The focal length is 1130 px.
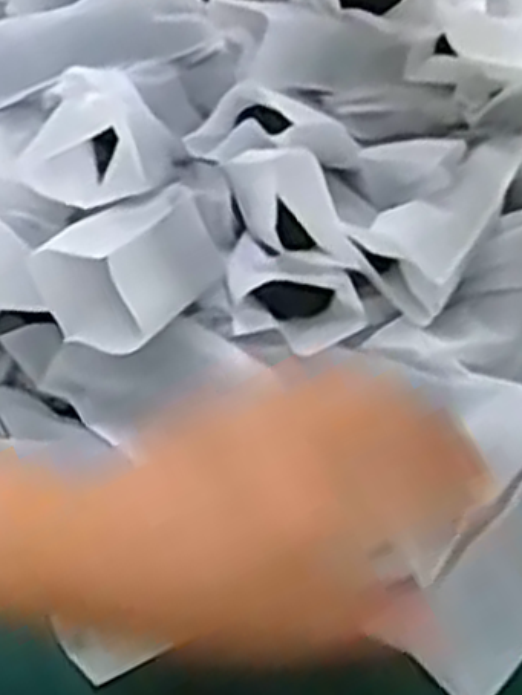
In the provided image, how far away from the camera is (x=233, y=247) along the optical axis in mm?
474

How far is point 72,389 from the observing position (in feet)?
1.43

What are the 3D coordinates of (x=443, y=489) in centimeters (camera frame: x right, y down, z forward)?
(5.5, 4.3, 34.6)

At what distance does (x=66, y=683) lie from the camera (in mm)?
587

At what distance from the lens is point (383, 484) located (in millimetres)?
342

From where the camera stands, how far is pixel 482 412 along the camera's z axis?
42.3 cm

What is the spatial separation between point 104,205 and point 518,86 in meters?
0.21

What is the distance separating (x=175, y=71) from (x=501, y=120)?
0.16m

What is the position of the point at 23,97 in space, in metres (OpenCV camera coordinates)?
(-0.100, -0.105, 0.472)

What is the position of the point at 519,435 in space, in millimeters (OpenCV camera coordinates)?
(94, 32, 414)

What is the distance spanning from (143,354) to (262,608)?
135 millimetres

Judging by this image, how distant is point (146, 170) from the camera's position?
44.1 cm

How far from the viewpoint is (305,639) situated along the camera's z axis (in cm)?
34.0

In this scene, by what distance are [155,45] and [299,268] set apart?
0.386ft

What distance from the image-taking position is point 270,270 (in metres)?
0.44

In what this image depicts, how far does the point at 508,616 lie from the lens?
42.1cm
